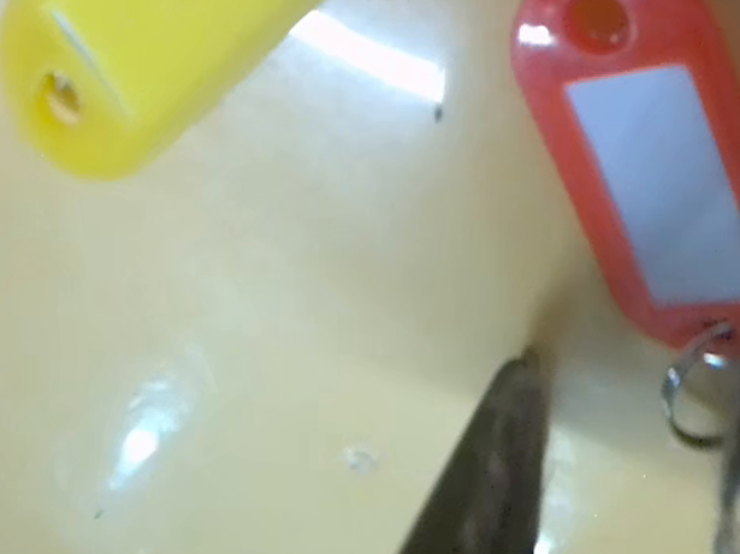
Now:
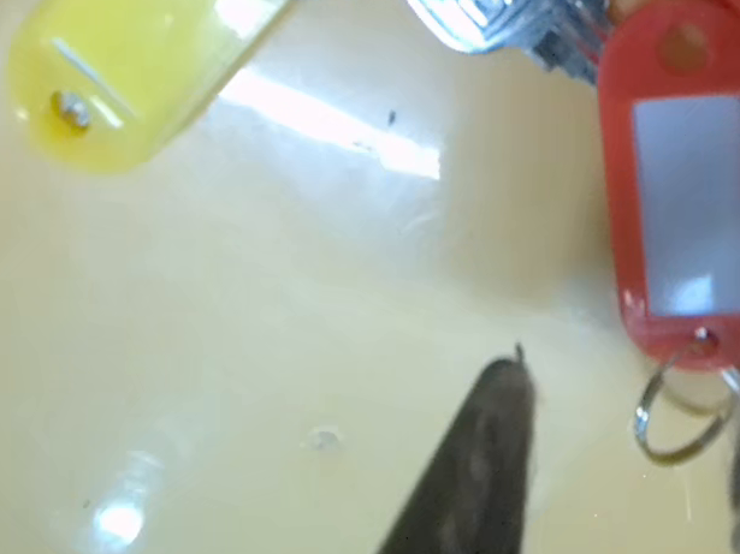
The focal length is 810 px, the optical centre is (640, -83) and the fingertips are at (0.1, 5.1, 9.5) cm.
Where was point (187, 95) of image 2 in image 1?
[194, 87]
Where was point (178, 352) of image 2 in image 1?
[194, 361]
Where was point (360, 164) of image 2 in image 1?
[399, 164]
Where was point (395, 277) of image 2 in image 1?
[436, 290]
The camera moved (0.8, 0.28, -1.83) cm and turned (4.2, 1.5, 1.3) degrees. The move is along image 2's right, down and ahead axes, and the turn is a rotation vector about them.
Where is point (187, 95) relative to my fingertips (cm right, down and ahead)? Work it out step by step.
Same point in image 1: (194, 87)
Lens distortion: small
Without the rotation = (194, 87) rotated by (-4.2, -1.5, -1.3) degrees = (162, 164)
Disparity in y = 164 − 95 = 69 px
Pixels from centre = 164 − (-83) = 247 px
Depth = (focal length × move down − pixels from centre × move ahead) ÷ disparity = (810 × 0.28 − 247 × (-1.83)) ÷ 69 = (226.8 − (-452.01)) ÷ 69 = 678.81 ÷ 69 = 9.8 cm
Right of the camera ≈ -5.5 cm
Down from the camera ≈ 2.0 cm
From the fingertips = (right, down, depth) − fingertips = (-5.5, 2.0, 9.8) − (0.1, 5.1, 9.5) = (-5.6, -3.1, 0.3) cm
Between the fingers? no
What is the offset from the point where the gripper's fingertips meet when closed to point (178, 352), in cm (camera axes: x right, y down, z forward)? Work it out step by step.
Same point in image 1: (194, 361)
Lens distortion: small
Without the rotation = (194, 361) rotated by (-4.2, -1.5, -1.3) degrees = (156, 460)
Disparity in y = 460 − 352 = 108 px
Pixels from centre = 460 − (-83) = 543 px
Depth = (focal length × move down − pixels from centre × move ahead) ÷ disparity = (810 × 0.28 − 543 × (-1.83)) ÷ 108 = (226.8 − (-993.69)) ÷ 108 = 1220.49 ÷ 108 = 11.3 cm
Right of the camera ≈ -6.5 cm
Down from the camera ≈ 5.7 cm
From the fingertips = (right, down, depth) − fingertips = (-6.5, 5.7, 11.3) − (0.1, 5.1, 9.5) = (-6.6, 0.6, 1.8) cm
Between the fingers? no
